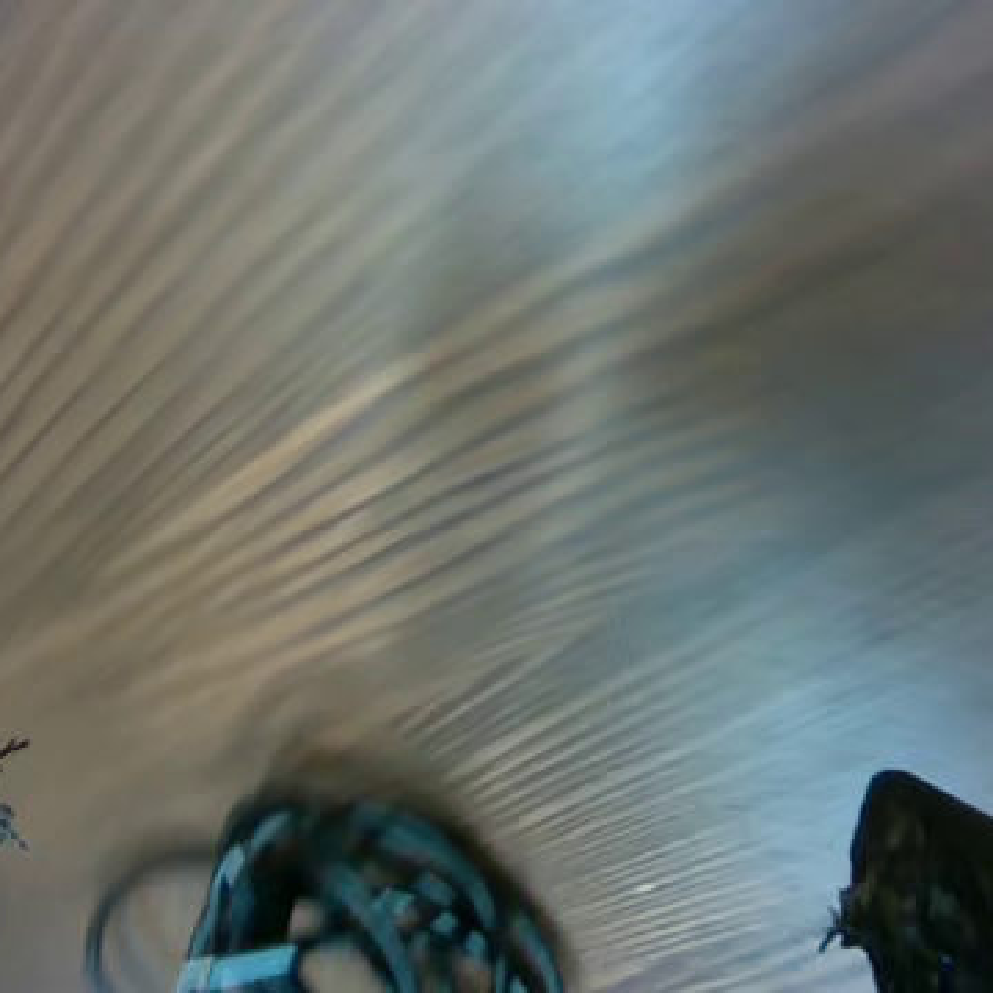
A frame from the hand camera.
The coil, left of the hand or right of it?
left

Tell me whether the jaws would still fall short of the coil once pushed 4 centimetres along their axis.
yes

